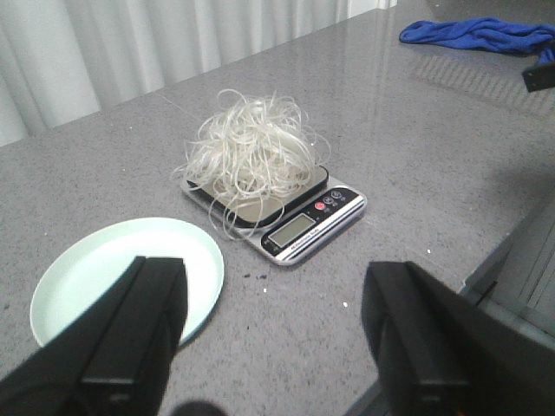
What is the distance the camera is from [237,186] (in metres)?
0.480

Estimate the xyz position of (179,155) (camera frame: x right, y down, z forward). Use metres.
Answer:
(-0.147, -0.049, 0.631)

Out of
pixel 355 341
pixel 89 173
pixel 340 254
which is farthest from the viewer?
pixel 89 173

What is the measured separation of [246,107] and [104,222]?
8.94 inches

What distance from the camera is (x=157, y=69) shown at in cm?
80.4

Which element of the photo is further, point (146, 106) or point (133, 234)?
point (146, 106)

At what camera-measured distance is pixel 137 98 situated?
790mm

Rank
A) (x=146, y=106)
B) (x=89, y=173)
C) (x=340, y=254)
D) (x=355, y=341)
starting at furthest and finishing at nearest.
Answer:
1. (x=146, y=106)
2. (x=89, y=173)
3. (x=340, y=254)
4. (x=355, y=341)

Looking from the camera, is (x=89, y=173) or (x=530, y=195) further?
(x=89, y=173)

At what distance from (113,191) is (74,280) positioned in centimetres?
15.7

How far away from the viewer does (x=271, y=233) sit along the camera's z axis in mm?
463

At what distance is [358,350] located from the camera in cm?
37.6

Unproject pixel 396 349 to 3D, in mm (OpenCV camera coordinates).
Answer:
(24, 33, 87)

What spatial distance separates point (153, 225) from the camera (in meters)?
0.490

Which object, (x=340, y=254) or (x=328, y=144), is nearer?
(x=340, y=254)

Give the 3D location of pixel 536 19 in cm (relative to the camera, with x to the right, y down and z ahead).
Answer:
(61.4, -40.3, 101.9)

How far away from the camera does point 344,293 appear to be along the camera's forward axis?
0.423 metres

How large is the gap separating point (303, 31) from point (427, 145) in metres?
0.528

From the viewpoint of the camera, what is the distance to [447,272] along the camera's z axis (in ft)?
1.439

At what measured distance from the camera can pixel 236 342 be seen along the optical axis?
1.270 feet

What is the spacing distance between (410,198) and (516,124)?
0.845 ft

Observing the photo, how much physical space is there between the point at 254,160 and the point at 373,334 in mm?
377

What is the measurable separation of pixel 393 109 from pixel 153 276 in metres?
0.667
